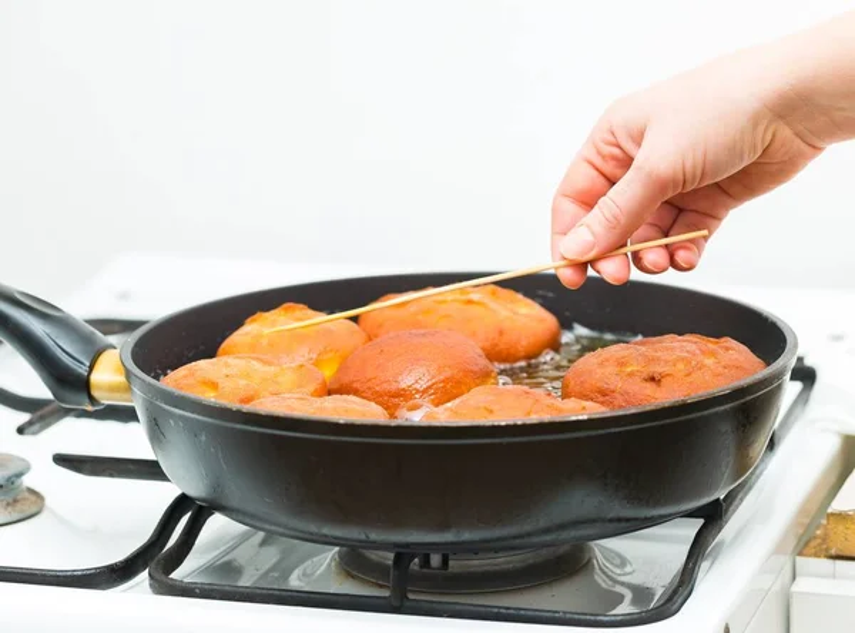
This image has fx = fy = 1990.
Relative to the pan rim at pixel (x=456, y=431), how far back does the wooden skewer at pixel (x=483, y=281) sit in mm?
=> ~157 millimetres
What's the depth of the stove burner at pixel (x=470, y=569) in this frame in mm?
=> ~828 millimetres
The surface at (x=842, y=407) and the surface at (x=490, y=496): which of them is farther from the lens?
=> the surface at (x=842, y=407)
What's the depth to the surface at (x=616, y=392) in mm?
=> ~827 millimetres
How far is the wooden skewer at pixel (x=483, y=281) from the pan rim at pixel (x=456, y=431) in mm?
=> ~167 millimetres
